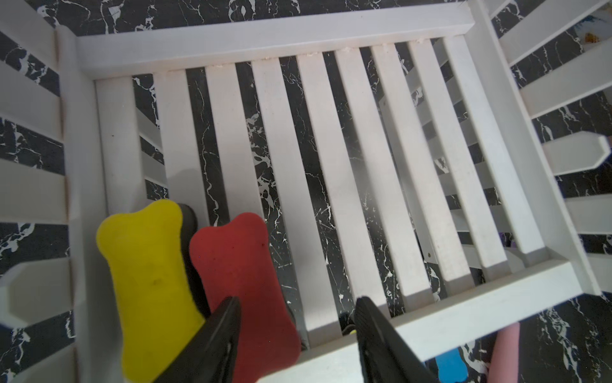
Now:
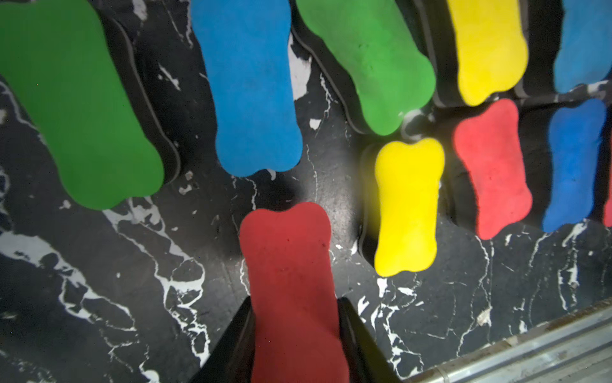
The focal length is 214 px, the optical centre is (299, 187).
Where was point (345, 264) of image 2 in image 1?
out of view
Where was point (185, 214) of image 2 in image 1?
out of view
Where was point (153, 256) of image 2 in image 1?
out of view
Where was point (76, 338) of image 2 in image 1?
out of view
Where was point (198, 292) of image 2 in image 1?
out of view
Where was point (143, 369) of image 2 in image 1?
out of view
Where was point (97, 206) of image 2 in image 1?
out of view
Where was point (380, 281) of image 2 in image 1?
out of view
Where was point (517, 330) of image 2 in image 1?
out of view
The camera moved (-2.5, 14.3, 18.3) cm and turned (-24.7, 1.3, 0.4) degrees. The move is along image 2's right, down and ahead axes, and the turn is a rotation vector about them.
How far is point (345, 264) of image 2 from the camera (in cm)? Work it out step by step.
In image 1: out of view, so can't triangulate
Estimated depth ≈ 13.8 cm
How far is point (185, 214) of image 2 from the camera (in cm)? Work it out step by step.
In image 1: out of view, so can't triangulate
Estimated depth ≈ 11.4 cm
